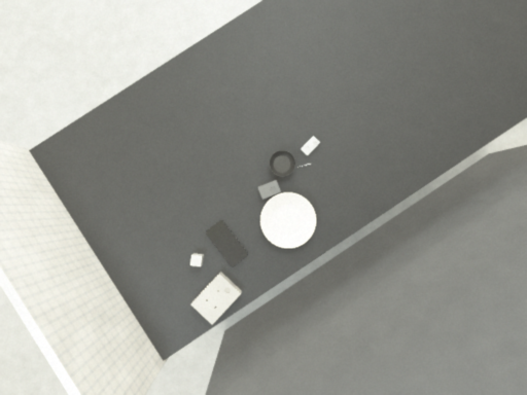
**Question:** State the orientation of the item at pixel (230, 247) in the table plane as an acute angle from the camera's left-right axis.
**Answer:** 52°

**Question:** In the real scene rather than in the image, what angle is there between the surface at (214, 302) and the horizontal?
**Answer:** 1°

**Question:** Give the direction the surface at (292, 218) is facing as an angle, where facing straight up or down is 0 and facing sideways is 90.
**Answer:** 0°

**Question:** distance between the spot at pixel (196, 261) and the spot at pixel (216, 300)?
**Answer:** 5.6 inches

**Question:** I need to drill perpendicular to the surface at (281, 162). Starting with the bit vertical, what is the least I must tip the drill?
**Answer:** 1°

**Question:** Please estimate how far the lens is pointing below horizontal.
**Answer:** 88°

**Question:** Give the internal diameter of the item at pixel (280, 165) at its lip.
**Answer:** 3.3 inches

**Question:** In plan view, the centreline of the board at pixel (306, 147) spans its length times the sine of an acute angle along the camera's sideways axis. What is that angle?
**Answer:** 39°

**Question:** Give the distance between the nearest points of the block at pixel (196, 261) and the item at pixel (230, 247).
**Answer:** 1.9 inches

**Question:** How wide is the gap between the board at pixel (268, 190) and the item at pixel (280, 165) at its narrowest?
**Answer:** 0.6 inches

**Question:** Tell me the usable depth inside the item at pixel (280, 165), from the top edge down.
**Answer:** 0.8 inches

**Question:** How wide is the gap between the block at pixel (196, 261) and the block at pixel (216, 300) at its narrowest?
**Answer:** 2.4 inches

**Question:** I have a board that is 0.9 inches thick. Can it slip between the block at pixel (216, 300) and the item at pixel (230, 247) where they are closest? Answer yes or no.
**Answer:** yes

